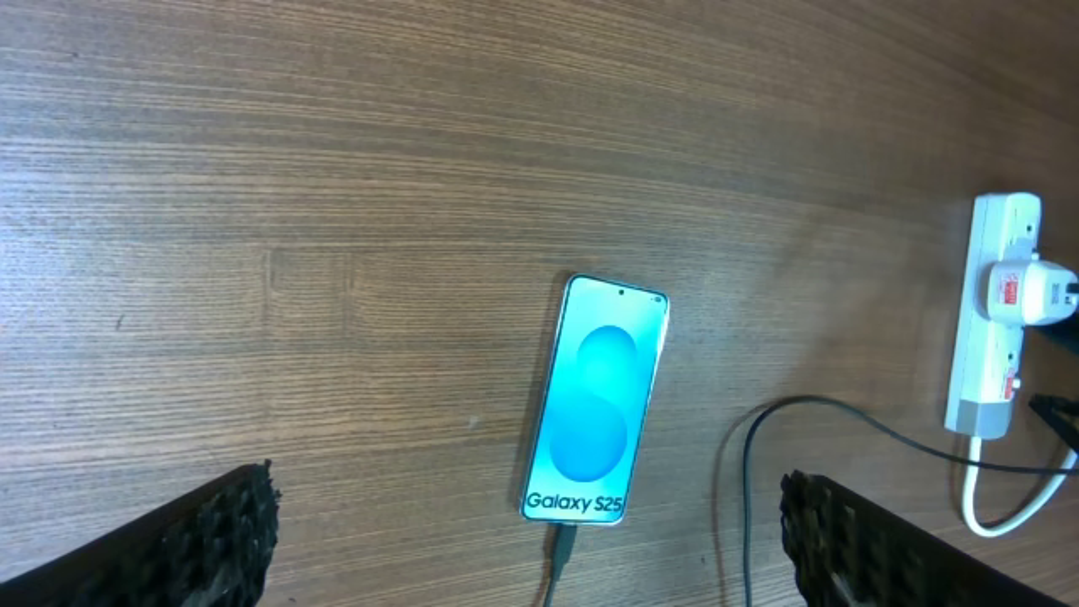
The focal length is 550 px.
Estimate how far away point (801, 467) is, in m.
0.409
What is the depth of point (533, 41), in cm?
29.9
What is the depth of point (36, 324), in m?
0.228
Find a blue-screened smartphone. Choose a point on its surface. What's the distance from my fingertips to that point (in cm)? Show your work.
Where the fingertips would meet: at (535, 498), depth ~ 9.5 cm
Blue-screened smartphone: at (612, 321), depth ~ 32.4 cm
Ahead = object depth - fingertip depth = 32.4 - 9.5 = 22.9 cm
Right of the fingertips ~ 4.4 cm
Down from the fingertips ~ -2.4 cm
Distance = sqrt(ahead**2 + right**2 + down**2) = sqrt(22.9**2 + 4.4**2 + (-2.4)**2) = 23.4 cm
